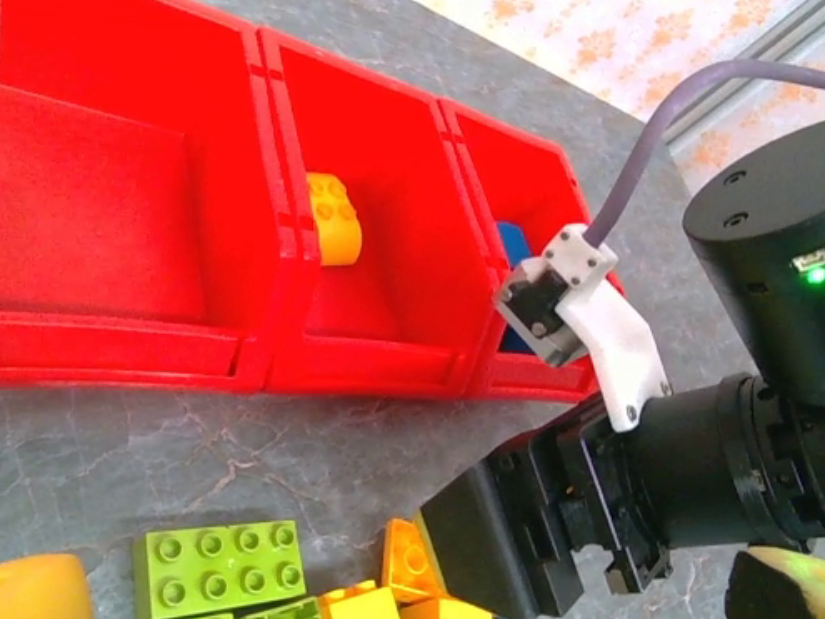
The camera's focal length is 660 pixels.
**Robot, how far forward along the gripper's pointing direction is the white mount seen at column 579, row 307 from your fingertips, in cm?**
15.7 cm ahead.

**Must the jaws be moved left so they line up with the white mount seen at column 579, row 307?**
Nope

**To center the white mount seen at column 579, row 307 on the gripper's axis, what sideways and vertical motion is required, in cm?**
Move 6.5 cm right and 2.3 cm down.

